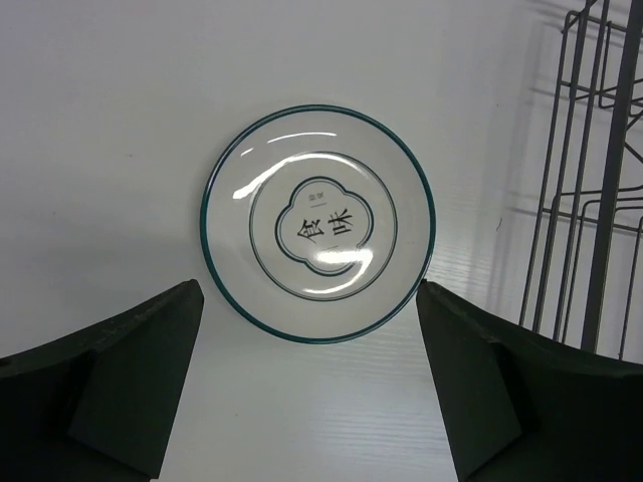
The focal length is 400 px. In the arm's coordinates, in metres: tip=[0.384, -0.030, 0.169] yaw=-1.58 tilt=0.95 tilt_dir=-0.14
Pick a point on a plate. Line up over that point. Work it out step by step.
Plate: pixel (317, 223)
Where the gripper would land: (278, 279)
Error right in the picture ≈ 0.031 m
Error up in the picture ≈ 0.043 m
Picture right, in the arm's axes = (cos(yaw), sin(yaw)) = (cos(-1.58), sin(-1.58)) = (-0.009, -1.000)
Picture up, in the arm's axes = (-sin(yaw), cos(yaw)) = (1.000, -0.009)
Move = error right × picture right + error up × picture up = 0.031 × (-0.009, -1.000) + 0.043 × (1.000, -0.009) = (0.043, -0.031) m
Goal = tip + move = (0.384, -0.030) + (0.043, -0.031) = (0.427, -0.061) m
Length of the move = √(0.043² + (-0.031)²) = 0.053 m
Lined up before moving (within 0.02 m)? 0.053 ≥ 0.02, so no
